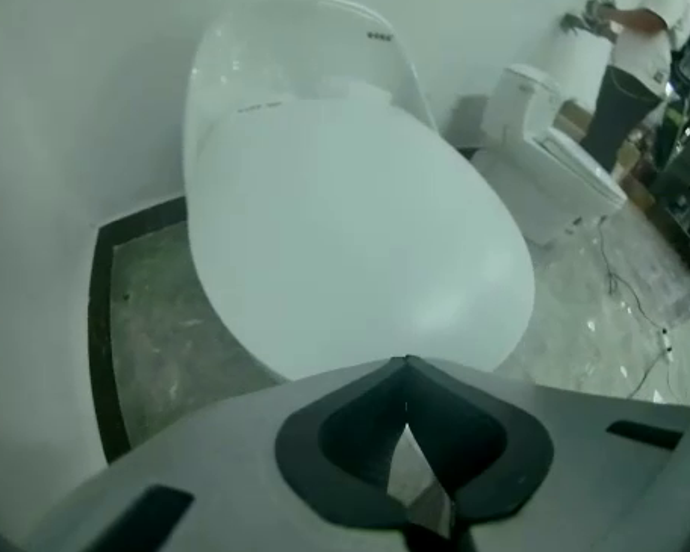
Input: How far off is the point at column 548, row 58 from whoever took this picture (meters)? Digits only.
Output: 0.646
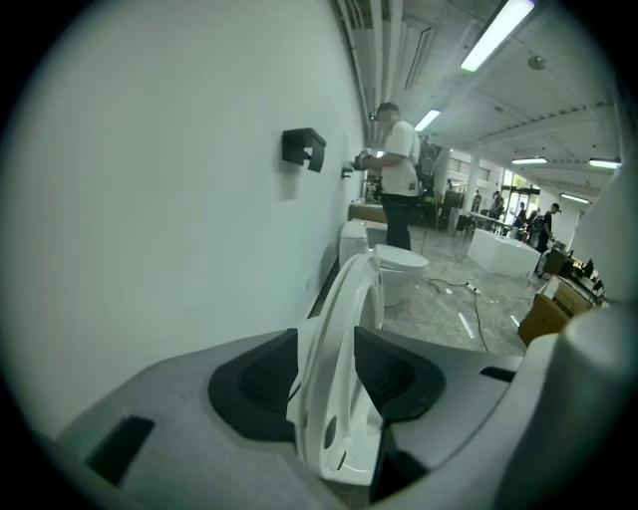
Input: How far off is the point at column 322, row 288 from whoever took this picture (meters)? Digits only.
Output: 1.331
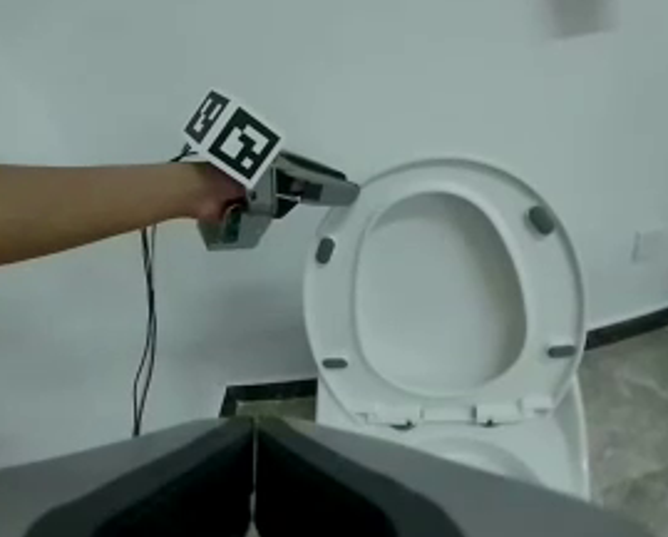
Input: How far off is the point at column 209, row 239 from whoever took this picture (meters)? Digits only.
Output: 0.388
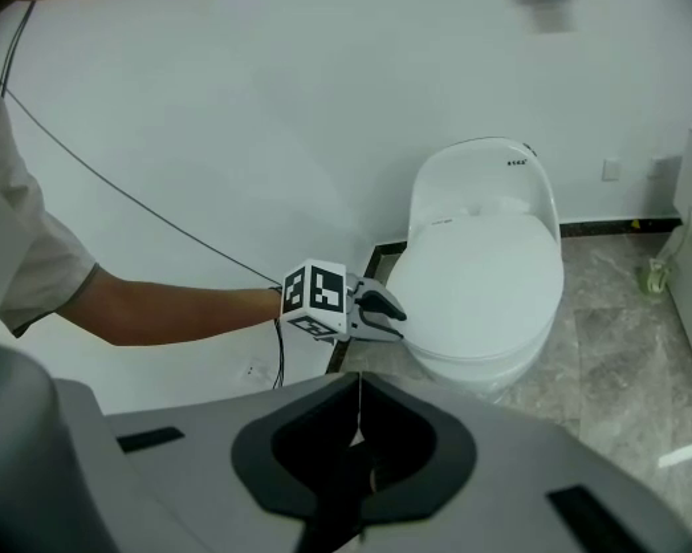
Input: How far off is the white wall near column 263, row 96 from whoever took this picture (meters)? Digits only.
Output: 0.686
